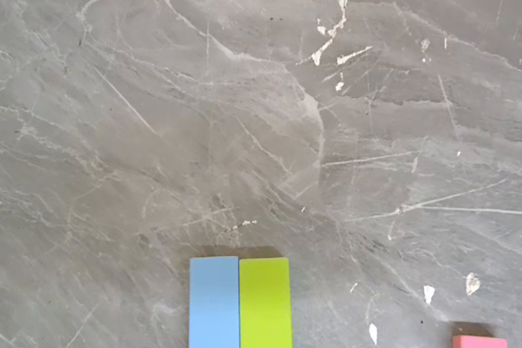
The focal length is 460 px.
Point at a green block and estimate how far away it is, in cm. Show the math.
Location: (263, 274)
Endpoints: (240, 315), (290, 312)
Apparent span = sqrt((290 - 240)^2 + (315 - 312)^2) = 50 px
Actual span ≈ 3.0 cm
Distance from the camera = focal length * actual span / apparent span = 460 * 3.0 / 50 = 27.6 cm
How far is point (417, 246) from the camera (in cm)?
30.4
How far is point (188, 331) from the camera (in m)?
0.28
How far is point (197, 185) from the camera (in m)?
0.30
